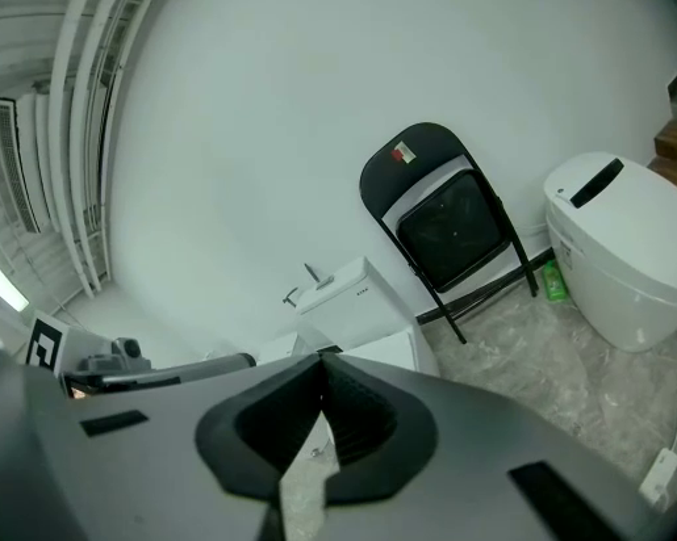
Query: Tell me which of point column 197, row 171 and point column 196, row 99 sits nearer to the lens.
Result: point column 196, row 99
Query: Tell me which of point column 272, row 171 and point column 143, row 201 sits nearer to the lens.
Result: point column 272, row 171
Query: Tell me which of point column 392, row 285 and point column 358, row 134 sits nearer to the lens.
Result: point column 358, row 134
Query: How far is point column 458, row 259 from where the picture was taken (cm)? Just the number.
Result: 83.6
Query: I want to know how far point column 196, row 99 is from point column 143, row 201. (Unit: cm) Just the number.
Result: 96.5
